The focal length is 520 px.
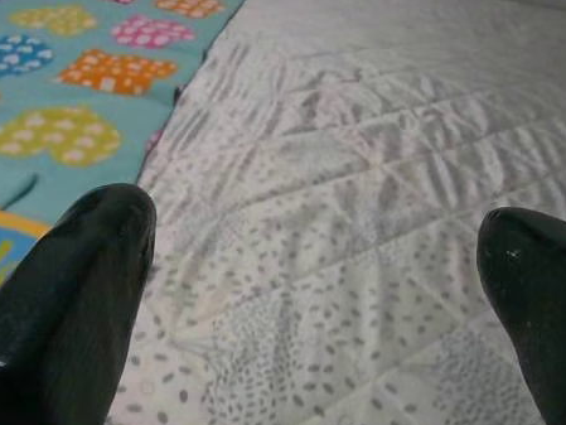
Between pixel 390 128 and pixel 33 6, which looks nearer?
pixel 390 128

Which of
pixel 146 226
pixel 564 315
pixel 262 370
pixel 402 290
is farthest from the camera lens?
pixel 402 290

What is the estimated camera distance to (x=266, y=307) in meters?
0.383

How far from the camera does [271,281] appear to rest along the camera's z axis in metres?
0.404

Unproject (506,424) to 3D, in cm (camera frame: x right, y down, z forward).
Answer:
(14.3, 13.5, 33.4)

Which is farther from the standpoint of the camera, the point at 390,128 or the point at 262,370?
the point at 390,128

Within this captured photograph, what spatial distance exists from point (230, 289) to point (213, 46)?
0.490m

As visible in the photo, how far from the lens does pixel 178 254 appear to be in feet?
1.358

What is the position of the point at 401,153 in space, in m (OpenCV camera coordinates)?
(0.137, -0.068, 0.591)

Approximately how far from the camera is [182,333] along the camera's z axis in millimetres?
355

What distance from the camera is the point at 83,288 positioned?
0.067 m

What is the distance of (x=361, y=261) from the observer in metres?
0.436

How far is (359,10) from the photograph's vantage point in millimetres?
1017

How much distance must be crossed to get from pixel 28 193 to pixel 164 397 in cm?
22.8

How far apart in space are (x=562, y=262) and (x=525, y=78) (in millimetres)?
884

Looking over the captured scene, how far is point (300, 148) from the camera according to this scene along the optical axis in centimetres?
56.9

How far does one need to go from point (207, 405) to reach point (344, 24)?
2.592ft

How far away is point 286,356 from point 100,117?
348 mm

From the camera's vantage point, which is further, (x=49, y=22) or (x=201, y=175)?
(x=49, y=22)

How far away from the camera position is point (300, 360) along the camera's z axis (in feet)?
1.151

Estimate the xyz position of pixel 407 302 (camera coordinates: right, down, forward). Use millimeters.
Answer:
(97, 70, 405)

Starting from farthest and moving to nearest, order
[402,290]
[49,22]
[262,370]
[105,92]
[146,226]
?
[49,22]
[105,92]
[402,290]
[262,370]
[146,226]

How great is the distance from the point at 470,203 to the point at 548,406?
475 millimetres
